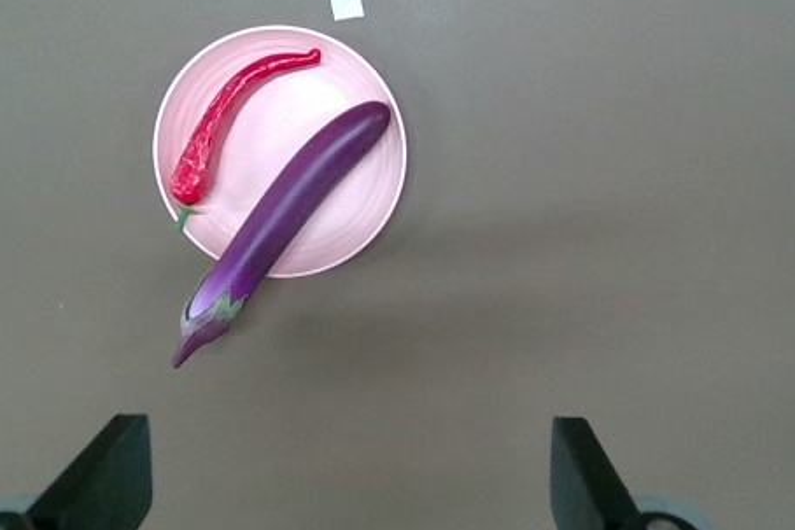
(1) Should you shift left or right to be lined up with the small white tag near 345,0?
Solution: Left.
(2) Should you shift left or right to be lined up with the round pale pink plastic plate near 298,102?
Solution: Left.
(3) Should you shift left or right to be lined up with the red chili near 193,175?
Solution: Left.
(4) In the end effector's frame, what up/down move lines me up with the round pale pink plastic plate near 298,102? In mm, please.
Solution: Up 87 millimetres.
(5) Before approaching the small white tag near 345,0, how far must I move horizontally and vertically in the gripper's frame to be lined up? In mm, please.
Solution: Left 30 millimetres, then up 168 millimetres.
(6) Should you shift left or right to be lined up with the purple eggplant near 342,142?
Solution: Left.
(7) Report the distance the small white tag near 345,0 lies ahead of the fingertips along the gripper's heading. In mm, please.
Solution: 392 millimetres.
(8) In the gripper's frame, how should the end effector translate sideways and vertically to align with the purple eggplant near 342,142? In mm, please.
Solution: Left 30 millimetres, then up 56 millimetres.
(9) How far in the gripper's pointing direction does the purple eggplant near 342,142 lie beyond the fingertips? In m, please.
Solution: 0.350 metres.
